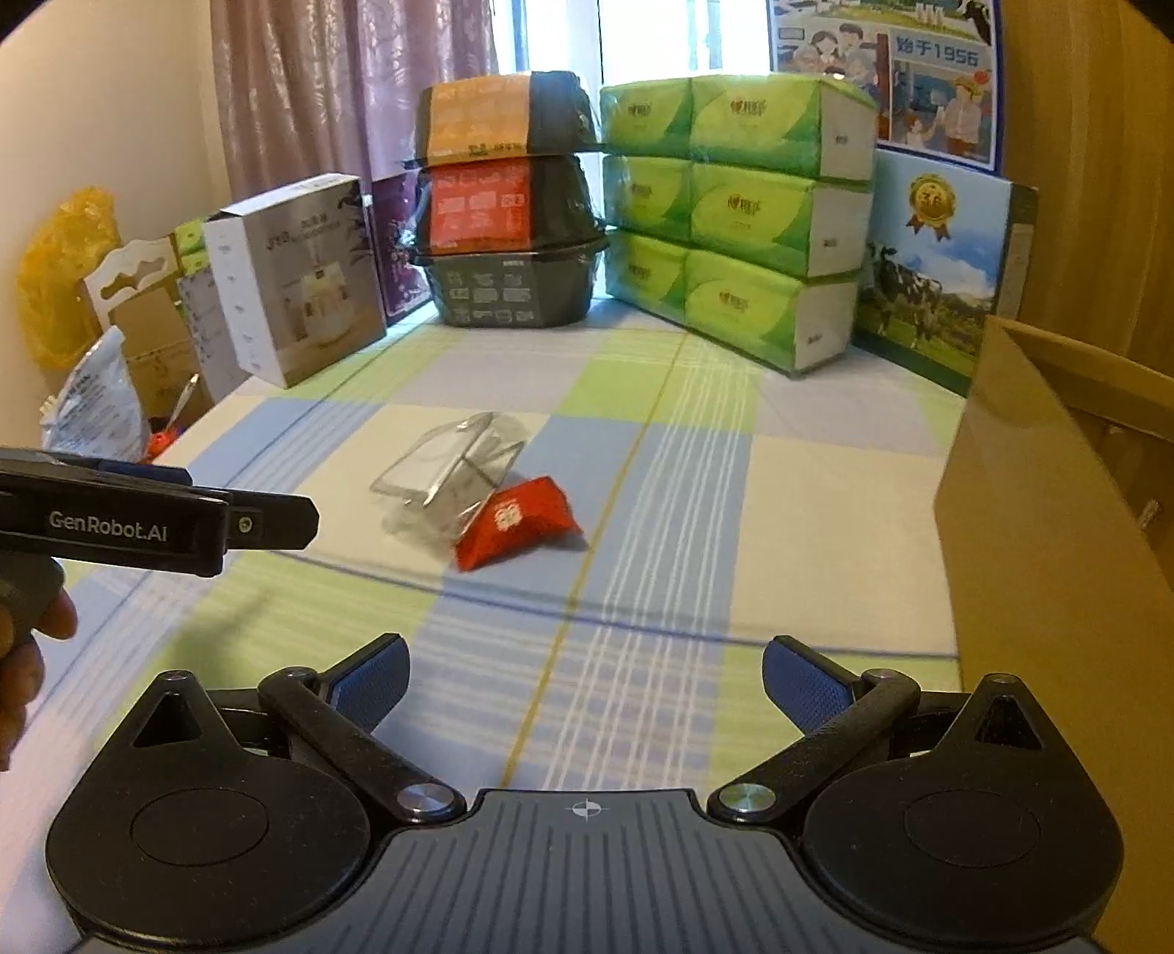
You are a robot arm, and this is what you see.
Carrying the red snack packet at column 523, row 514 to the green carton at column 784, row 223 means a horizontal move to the right in the frame.
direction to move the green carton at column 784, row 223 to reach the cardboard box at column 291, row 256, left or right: left
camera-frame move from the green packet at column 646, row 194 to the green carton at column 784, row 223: 9.3 centimeters right, 8.6 centimeters down and 10.8 centimeters back
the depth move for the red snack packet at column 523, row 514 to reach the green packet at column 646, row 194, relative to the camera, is farther
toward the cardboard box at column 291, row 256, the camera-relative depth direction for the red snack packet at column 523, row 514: farther
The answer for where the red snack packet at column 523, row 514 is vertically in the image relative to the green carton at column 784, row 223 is down.
